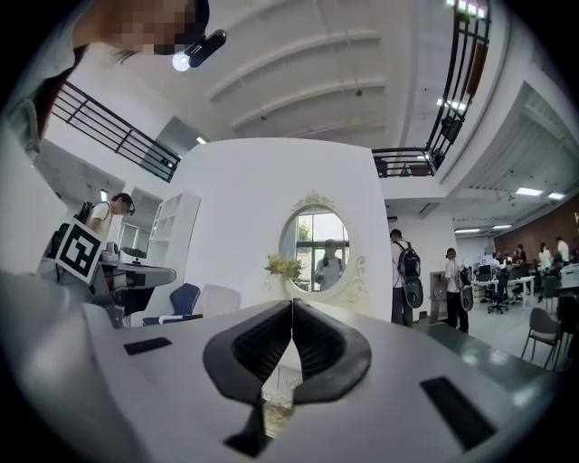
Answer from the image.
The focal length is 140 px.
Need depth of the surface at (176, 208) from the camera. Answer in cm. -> 138.7 centimetres
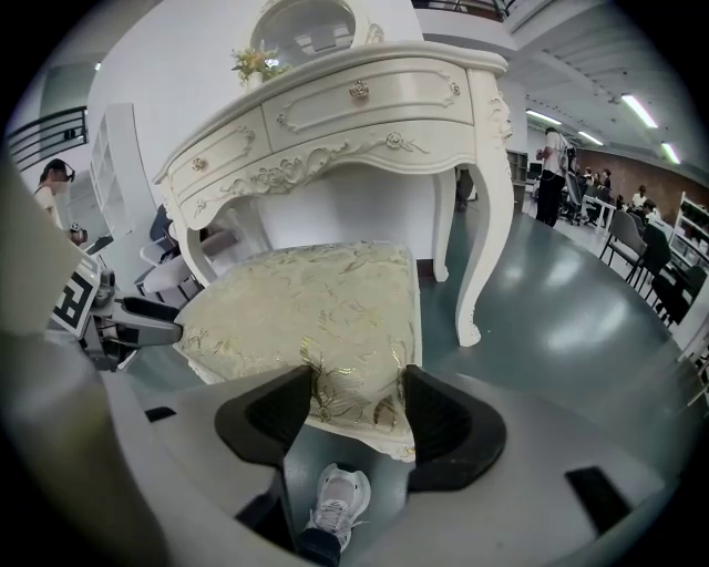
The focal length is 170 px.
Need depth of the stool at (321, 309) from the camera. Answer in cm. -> 12.1 centimetres
